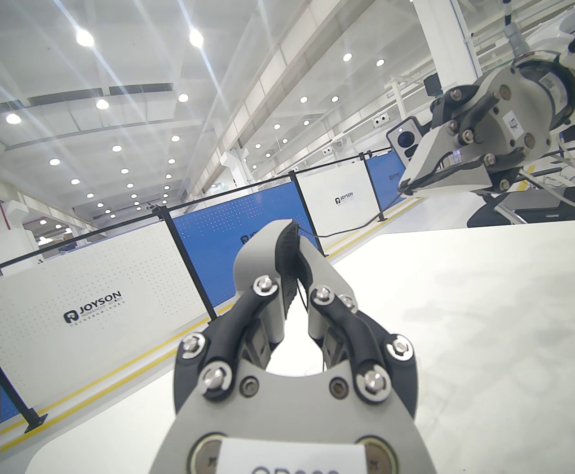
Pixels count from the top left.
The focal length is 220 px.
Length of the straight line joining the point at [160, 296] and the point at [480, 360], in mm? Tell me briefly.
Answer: The estimated distance from the point at [480, 360] to the point at [160, 296] is 2147 millimeters.
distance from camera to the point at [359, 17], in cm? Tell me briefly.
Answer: The z-distance from the camera to the point at [359, 17] is 398.5 centimeters.
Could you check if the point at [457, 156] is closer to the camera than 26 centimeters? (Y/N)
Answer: Y.
